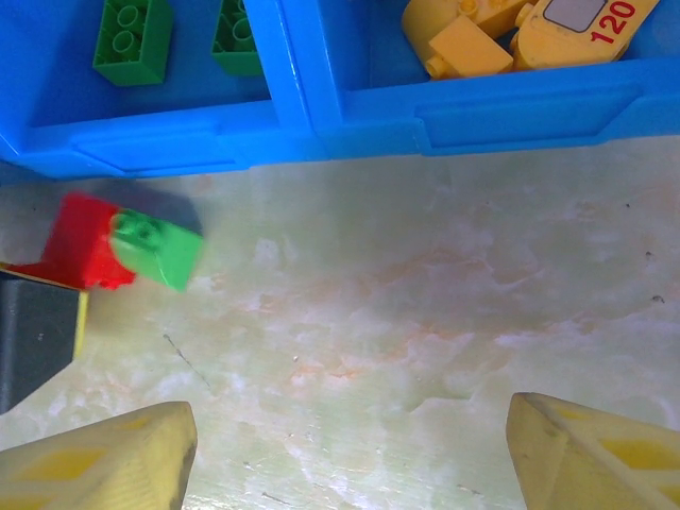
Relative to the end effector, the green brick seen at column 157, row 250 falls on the left.
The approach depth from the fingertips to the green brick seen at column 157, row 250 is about 4 inches.
